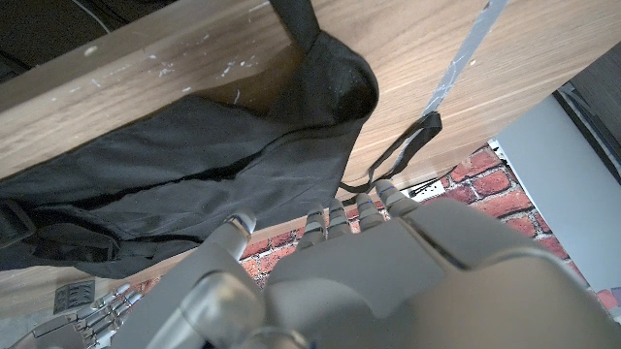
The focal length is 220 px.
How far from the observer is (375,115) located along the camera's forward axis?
24.2cm

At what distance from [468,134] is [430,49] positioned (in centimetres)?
29.6

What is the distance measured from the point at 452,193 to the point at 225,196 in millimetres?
731

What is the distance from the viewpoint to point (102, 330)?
1.501ft

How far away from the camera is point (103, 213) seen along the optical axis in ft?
0.800

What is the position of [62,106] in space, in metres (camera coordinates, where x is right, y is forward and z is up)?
(-0.144, 0.128, 0.041)

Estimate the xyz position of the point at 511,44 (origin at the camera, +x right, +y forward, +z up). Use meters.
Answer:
(0.189, 0.198, 0.115)

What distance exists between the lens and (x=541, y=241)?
2.036 feet

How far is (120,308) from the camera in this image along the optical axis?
485mm

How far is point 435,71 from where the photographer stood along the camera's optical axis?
0.200 m

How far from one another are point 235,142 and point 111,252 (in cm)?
31.8

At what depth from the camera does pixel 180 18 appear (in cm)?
11.3

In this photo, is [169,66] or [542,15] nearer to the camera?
[169,66]

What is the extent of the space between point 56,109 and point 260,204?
263 mm

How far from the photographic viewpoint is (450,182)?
727 mm

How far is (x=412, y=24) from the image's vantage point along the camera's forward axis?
0.486ft

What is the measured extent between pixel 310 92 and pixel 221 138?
0.284 feet

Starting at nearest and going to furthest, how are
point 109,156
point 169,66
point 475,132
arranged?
point 169,66 → point 109,156 → point 475,132

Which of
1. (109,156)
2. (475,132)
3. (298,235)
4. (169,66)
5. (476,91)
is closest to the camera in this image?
(169,66)

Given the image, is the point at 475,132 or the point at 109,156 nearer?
the point at 109,156

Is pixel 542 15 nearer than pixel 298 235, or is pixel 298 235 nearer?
pixel 542 15

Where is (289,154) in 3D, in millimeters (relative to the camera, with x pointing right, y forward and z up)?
(-18, 240, 26)

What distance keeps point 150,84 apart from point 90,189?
146mm
